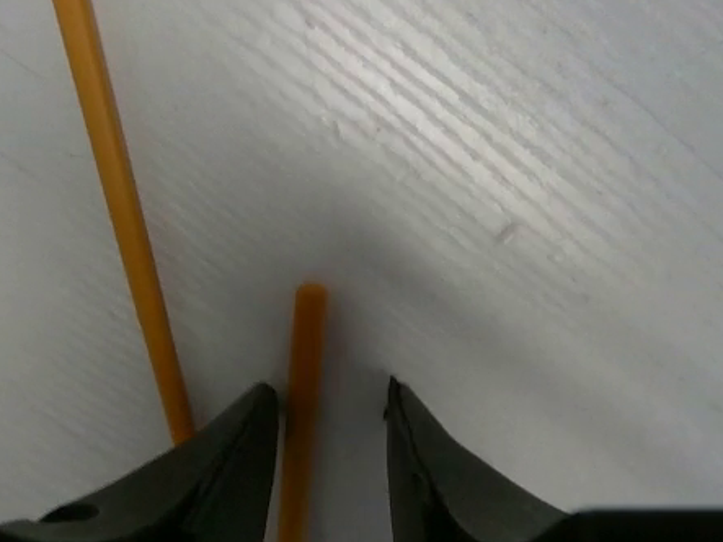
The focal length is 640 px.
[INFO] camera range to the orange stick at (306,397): 15 cm.
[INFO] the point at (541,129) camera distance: 14 cm.
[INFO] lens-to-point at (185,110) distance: 14 cm.
